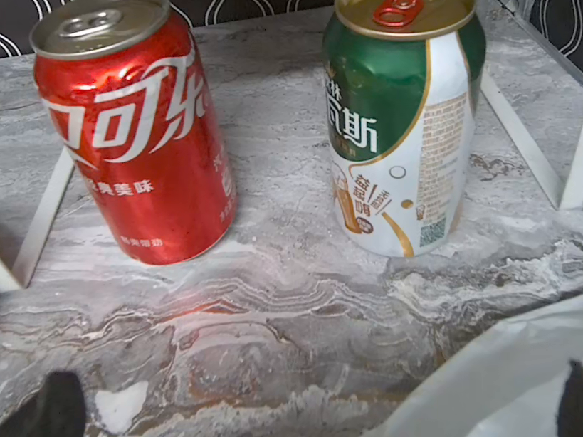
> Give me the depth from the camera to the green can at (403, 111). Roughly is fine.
~17 cm
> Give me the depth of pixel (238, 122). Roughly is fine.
~32 cm
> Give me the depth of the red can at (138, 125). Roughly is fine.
~19 cm
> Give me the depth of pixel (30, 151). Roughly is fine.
~32 cm
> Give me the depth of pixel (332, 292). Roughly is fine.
~23 cm
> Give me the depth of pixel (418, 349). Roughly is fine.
~21 cm
